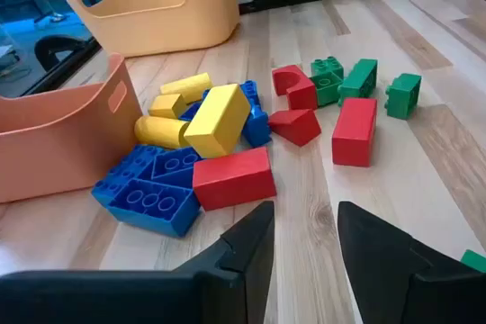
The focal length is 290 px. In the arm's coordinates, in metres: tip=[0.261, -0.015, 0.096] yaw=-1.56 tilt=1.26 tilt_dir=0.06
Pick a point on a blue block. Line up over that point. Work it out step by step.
Blue block: pixel (154, 206)
Where the gripper would land: (327, 320)
Offset right in the picture: about -0.119 m
Offset up in the picture: about 0.079 m
Picture right, in the arm's axes = (cos(yaw), sin(yaw)) = (cos(-1.56), sin(-1.56)) = (0.011, -1.000)
Picture up, in the arm's axes = (-sin(yaw), cos(yaw)) = (1.000, 0.011)
Move = offset right * picture right + offset up * picture up = -0.119 * (0.011, -1.000) + 0.079 * (1.000, 0.011) = (0.078, 0.120) m
Goal = tip + move = (0.261, -0.015) + (0.078, 0.120) = (0.339, 0.105) m
Distance to move = sqrt(0.078^2 + 0.120^2) = 0.143 m
Lined up to begin with (within 0.02 m)? 0.143 >= 0.02, so no
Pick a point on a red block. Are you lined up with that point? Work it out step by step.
Red block: pixel (234, 181)
Where the gripper would land: (327, 320)
Offset right in the picture: about -0.056 m
Offset up in the picture: about 0.091 m
Picture right, in the arm's axes = (cos(yaw), sin(yaw)) = (cos(-1.56), sin(-1.56)) = (0.011, -1.000)
Picture up, in the arm's axes = (-sin(yaw), cos(yaw)) = (1.000, 0.011)
Move = offset right * picture right + offset up * picture up = -0.056 * (0.011, -1.000) + 0.091 * (1.000, 0.011) = (0.090, 0.057) m
Goal = tip + move = (0.261, -0.015) + (0.090, 0.057) = (0.351, 0.042) m
Distance to move = sqrt(0.090^2 + 0.057^2) = 0.107 m
Lined up (within 0.02 m)? 0.107 >= 0.02, so no
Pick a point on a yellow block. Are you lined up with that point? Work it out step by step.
Yellow block: pixel (216, 125)
Where the gripper would land: (327, 320)
Offset right in the picture: about -0.067 m
Offset up in the picture: about 0.123 m
Picture right, in the arm's axes = (cos(yaw), sin(yaw)) = (cos(-1.56), sin(-1.56)) = (0.011, -1.000)
Picture up, in the arm's axes = (-sin(yaw), cos(yaw)) = (1.000, 0.011)
Move = offset right * picture right + offset up * picture up = -0.067 * (0.011, -1.000) + 0.123 * (1.000, 0.011) = (0.122, 0.068) m
Goal = tip + move = (0.261, -0.015) + (0.122, 0.068) = (0.383, 0.053) m
Distance to move = sqrt(0.122^2 + 0.068^2) = 0.140 m
Lined up (within 0.02 m)? 0.140 >= 0.02, so no
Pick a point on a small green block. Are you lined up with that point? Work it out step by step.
Small green block: pixel (328, 81)
Where the gripper would land: (327, 320)
Offset right in the picture: about 0.033 m
Offset up in the picture: about 0.238 m
Picture right, in the arm's axes = (cos(yaw), sin(yaw)) = (cos(-1.56), sin(-1.56)) = (0.011, -1.000)
Picture up, in the arm's axes = (-sin(yaw), cos(yaw)) = (1.000, 0.011)
Move = offset right * picture right + offset up * picture up = 0.033 * (0.011, -1.000) + 0.238 * (1.000, 0.011) = (0.238, -0.030) m
Goal = tip + move = (0.261, -0.015) + (0.238, -0.030) = (0.499, -0.045) m
Distance to move = sqrt(0.238^2 + (-0.030)^2) = 0.240 m
Lined up (within 0.02 m)? 0.240 >= 0.02, so no
